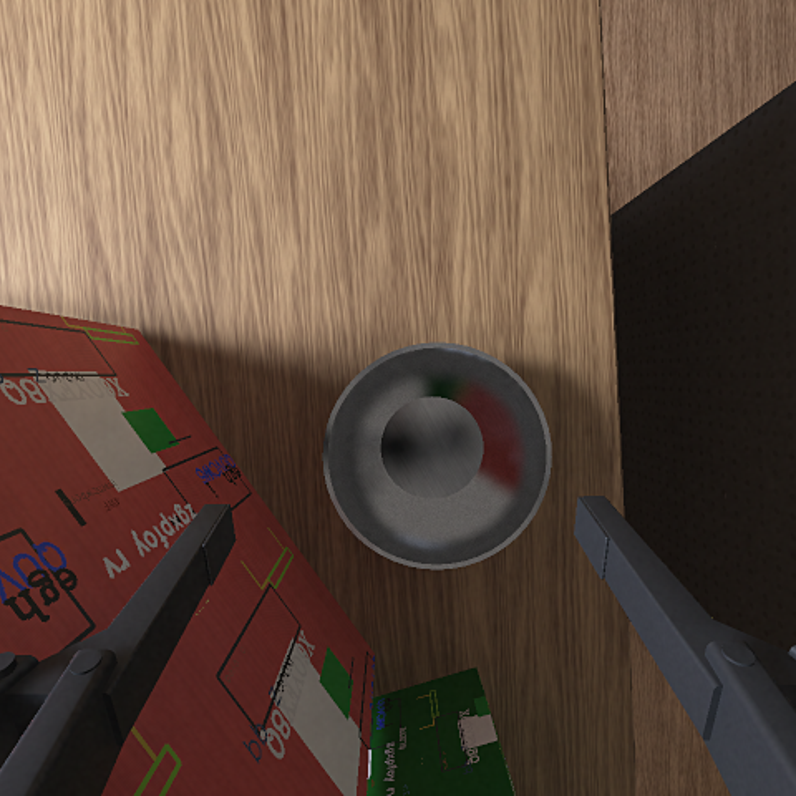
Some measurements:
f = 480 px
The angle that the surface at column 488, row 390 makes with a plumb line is 47°.
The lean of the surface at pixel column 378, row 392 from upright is 48°.
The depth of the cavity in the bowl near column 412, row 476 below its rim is 0.030 m.
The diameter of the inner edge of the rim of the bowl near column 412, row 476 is 0.108 m.
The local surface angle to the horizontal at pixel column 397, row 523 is 43°.
